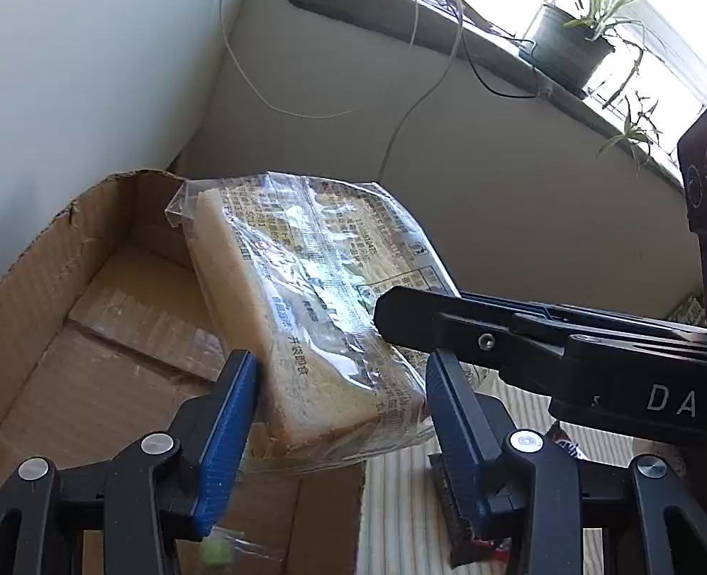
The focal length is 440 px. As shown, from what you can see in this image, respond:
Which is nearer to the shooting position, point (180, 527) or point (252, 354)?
point (180, 527)

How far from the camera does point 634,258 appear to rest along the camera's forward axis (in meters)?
0.80

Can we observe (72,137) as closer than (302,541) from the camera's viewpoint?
No

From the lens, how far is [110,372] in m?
0.20

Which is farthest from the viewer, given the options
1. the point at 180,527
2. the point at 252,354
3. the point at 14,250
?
the point at 14,250

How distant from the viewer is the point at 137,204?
247mm

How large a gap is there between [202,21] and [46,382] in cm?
40.1

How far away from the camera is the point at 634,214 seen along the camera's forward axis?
728 mm

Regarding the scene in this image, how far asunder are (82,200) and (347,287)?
0.517ft

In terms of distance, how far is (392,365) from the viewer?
0.13m

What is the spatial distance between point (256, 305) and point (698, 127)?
0.578ft

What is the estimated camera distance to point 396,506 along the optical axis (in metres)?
0.23

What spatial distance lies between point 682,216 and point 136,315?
98.3 cm

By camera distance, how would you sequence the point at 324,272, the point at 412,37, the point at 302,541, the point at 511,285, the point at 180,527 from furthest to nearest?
the point at 511,285, the point at 412,37, the point at 302,541, the point at 324,272, the point at 180,527

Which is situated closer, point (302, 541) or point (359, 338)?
point (359, 338)

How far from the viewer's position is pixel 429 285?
156mm

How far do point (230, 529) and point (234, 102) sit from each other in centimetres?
60.3

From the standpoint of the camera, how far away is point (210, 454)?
7.8 cm

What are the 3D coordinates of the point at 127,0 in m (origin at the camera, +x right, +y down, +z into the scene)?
(-0.152, -0.188, 0.216)

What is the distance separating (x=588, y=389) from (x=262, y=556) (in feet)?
0.55

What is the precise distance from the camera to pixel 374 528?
21.4cm

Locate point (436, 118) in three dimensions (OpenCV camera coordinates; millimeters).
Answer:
(127, -254, 618)

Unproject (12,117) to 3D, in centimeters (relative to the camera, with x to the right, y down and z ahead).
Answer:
(-17.3, -8.1, 15.8)
